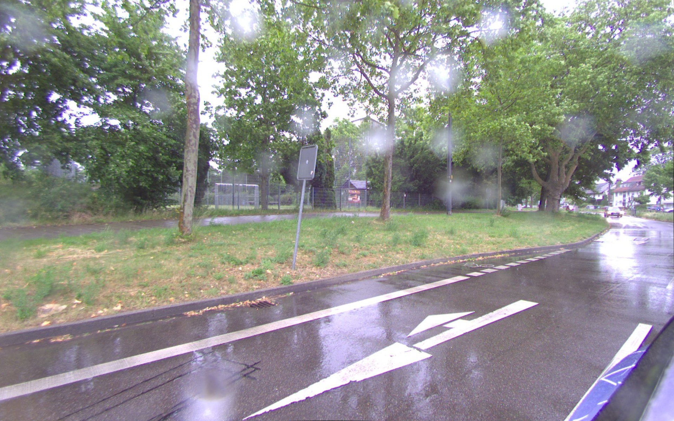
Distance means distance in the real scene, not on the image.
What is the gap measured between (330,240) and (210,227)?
365cm

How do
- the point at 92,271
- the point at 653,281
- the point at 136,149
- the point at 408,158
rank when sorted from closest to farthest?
1. the point at 92,271
2. the point at 653,281
3. the point at 136,149
4. the point at 408,158

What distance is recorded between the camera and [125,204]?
14328mm

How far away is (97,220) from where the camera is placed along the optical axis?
12.6m

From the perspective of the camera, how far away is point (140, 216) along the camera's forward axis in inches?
547

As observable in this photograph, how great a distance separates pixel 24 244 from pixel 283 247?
209 inches

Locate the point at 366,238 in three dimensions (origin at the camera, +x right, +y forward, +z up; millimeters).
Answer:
(1013, 10407, -926)

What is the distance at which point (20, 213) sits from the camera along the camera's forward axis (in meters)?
11.5

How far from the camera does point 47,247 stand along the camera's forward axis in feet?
22.5

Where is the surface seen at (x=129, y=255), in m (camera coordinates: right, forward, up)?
(-3.92, 6.72, -0.92)

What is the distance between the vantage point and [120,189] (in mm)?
14004

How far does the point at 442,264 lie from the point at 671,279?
15.0ft

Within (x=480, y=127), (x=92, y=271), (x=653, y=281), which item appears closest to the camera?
(x=92, y=271)

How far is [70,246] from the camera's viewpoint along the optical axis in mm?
6966

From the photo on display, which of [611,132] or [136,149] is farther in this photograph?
[611,132]

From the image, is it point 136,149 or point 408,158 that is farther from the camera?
point 408,158

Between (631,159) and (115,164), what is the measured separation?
41.1 m

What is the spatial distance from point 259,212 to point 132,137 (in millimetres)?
6722

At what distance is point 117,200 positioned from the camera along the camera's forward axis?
1372 centimetres

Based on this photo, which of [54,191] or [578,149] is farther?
[578,149]

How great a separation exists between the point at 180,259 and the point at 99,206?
8.77m

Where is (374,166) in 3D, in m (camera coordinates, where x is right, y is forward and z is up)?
(3.59, 30.15, 3.34)

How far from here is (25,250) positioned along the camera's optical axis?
658 cm
